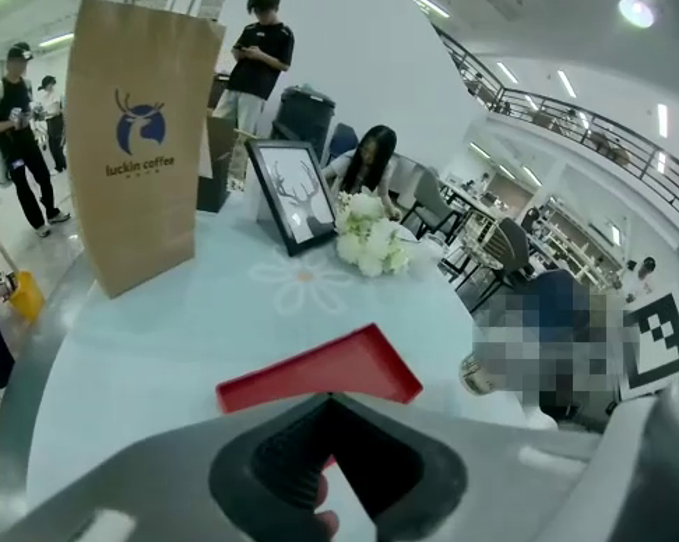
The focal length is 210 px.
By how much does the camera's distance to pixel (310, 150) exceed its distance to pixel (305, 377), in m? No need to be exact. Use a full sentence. The camera's distance to pixel (310, 150) is greater than its distance to pixel (305, 377) by 0.21 metres.
